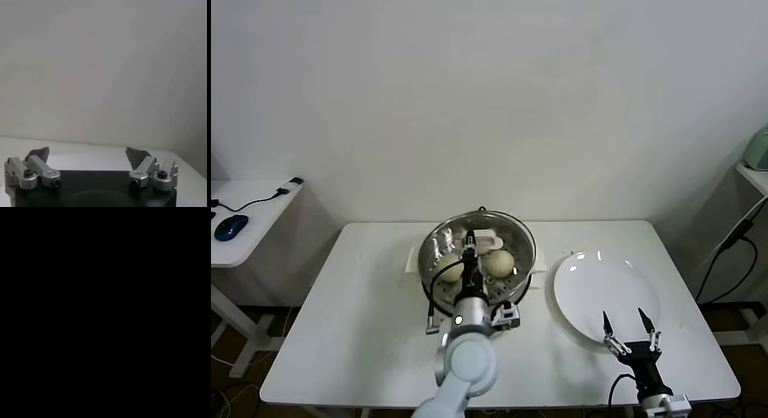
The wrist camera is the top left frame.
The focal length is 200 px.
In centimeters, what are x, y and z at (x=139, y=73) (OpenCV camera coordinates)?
(11.0, -9.5, 65.2)

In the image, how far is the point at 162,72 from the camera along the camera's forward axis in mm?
658

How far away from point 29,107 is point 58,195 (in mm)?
552

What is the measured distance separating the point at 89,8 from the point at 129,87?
270mm

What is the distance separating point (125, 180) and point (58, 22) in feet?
1.867

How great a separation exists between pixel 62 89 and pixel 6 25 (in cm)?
26.6

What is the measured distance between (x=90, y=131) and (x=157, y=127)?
218 millimetres

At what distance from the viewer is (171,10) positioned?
632 mm

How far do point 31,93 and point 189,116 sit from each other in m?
0.517

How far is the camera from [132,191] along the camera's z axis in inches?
5.59

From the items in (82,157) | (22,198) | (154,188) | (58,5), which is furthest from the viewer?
(58,5)

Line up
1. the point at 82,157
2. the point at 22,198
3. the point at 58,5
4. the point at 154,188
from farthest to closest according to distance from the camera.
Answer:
the point at 58,5
the point at 82,157
the point at 154,188
the point at 22,198

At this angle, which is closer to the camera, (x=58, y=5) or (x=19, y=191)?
(x=19, y=191)

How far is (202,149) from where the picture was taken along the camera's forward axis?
2.331 ft

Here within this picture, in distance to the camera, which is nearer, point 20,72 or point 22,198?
point 22,198

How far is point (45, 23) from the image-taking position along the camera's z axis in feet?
1.991

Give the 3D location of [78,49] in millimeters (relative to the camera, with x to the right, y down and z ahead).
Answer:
(-78, -169, 625)

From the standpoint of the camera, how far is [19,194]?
0.127m

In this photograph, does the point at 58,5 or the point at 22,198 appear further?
the point at 58,5

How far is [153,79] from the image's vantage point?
66.0 cm

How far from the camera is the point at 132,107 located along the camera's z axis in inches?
26.29

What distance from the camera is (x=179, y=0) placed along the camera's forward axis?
0.630m

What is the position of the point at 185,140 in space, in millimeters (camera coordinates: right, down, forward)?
(267, 122, 701)
